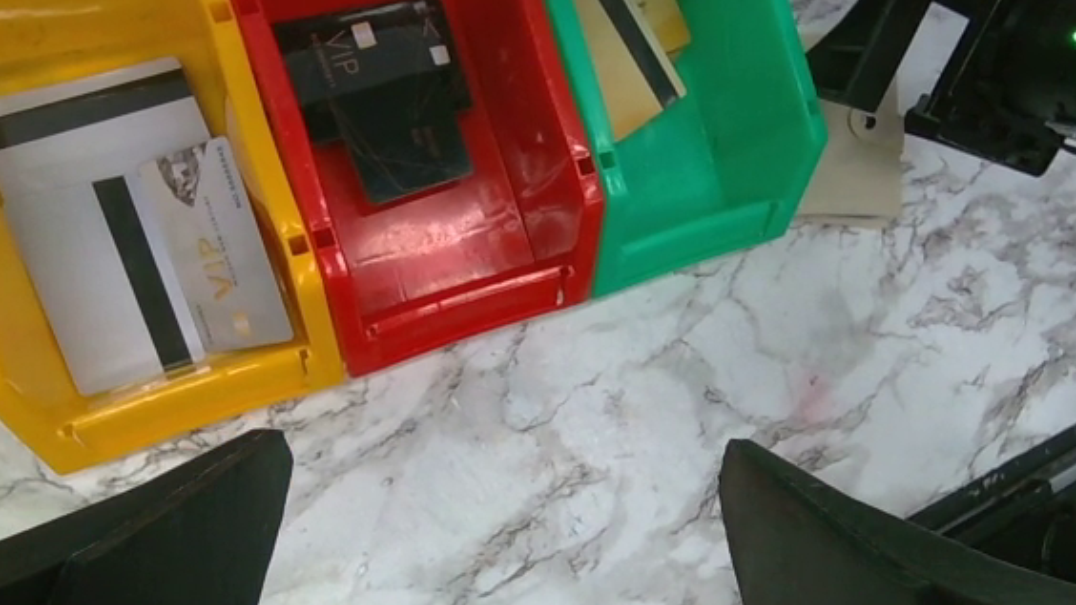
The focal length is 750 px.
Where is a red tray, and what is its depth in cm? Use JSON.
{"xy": [491, 250], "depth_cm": 37.7}
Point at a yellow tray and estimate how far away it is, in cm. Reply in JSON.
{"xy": [29, 16], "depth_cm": 27.0}
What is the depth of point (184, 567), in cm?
10.6
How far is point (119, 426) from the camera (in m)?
0.295
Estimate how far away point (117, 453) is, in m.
0.303
